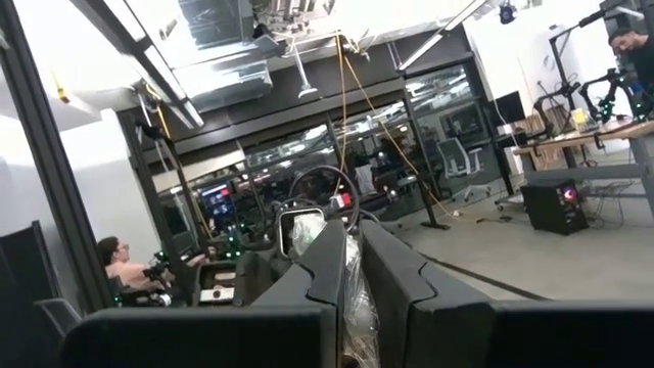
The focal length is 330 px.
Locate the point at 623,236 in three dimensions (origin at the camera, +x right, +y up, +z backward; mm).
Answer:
(2409, -445, -2655)

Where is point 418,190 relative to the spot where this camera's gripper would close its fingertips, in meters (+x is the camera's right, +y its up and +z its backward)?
(1.381, -0.116, -4.867)

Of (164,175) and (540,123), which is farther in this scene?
(164,175)

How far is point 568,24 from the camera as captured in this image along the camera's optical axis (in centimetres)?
349.3

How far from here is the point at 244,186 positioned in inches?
188.22

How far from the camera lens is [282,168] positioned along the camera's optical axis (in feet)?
15.84

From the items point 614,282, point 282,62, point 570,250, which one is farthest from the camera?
point 282,62

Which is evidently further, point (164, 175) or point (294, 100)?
point (294, 100)

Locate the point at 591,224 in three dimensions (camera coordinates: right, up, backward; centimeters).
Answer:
(247.8, -39.9, -306.7)

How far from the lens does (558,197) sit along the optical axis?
299.3cm

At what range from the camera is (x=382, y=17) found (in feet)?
13.14

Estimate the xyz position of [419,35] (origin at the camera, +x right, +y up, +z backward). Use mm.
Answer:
(1398, 2171, -4916)

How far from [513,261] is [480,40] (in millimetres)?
3276

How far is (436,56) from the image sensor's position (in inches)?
194.93

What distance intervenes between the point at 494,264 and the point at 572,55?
2.35 metres

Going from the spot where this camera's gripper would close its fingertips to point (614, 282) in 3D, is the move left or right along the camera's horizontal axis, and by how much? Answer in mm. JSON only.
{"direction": "right", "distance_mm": 1873}

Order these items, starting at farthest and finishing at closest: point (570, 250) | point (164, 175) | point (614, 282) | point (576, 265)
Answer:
point (164, 175) > point (570, 250) > point (576, 265) > point (614, 282)

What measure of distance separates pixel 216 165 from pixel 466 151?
145.89 inches

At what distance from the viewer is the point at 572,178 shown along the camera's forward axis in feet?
9.88

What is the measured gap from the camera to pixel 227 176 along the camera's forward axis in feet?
15.63

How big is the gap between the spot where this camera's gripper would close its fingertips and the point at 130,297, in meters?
1.79

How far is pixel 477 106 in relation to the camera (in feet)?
16.43

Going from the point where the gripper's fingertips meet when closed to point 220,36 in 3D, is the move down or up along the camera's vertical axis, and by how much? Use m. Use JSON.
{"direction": "up", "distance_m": 1.315}

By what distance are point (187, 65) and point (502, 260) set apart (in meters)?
3.68

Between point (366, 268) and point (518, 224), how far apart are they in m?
4.22

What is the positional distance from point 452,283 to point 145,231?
3706mm

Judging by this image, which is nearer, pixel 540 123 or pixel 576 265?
pixel 576 265
